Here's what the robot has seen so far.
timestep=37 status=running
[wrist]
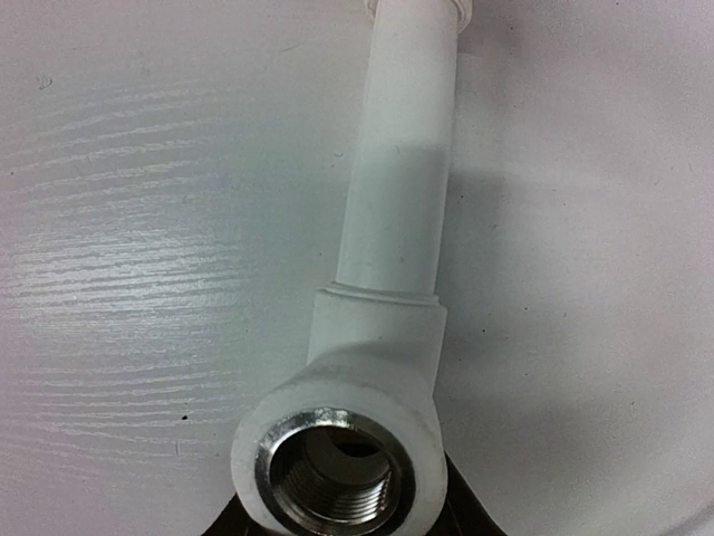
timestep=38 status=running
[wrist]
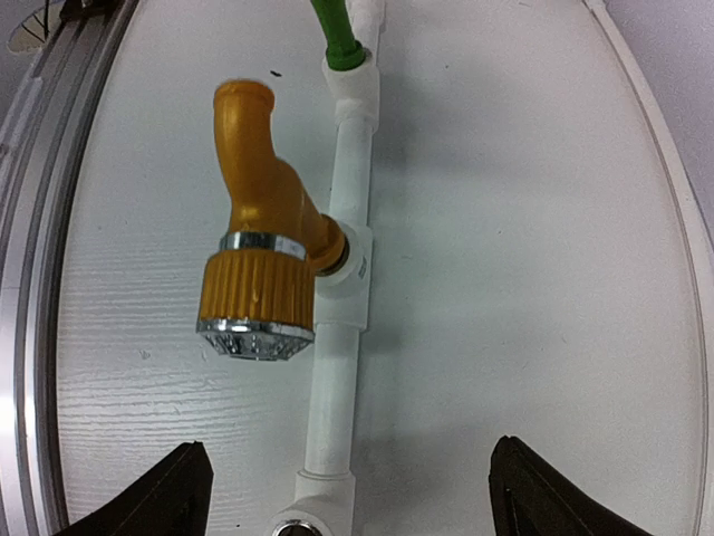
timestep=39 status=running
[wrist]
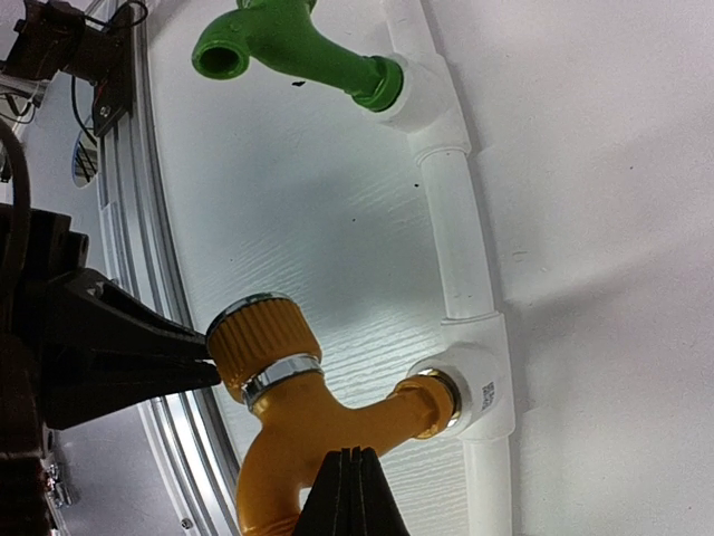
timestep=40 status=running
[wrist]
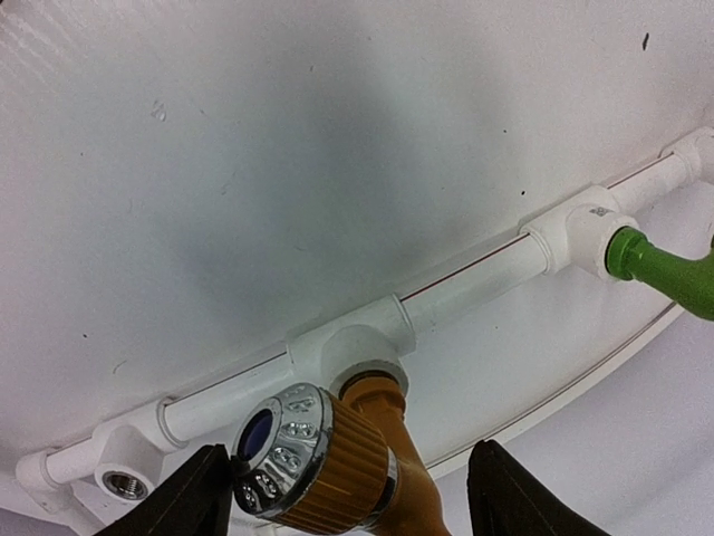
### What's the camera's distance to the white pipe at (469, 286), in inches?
~8.0 inches

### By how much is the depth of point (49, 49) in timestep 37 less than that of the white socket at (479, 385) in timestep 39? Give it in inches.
2.6 inches

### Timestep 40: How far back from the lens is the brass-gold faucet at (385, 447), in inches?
~3.8 inches

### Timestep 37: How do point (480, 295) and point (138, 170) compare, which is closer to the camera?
point (138, 170)

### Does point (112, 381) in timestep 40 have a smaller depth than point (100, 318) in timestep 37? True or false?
false

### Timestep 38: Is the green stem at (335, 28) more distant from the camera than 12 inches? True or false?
false

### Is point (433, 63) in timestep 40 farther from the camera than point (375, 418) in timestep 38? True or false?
false

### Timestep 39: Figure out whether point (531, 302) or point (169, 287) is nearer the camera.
point (531, 302)

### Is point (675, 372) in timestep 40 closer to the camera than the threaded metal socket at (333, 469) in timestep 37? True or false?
false

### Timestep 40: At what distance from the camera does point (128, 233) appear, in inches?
~5.4 inches

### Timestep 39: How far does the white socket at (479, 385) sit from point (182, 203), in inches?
~10.9 inches

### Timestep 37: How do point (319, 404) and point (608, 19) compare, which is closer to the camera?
point (319, 404)

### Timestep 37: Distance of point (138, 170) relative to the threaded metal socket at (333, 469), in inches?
~3.8 inches

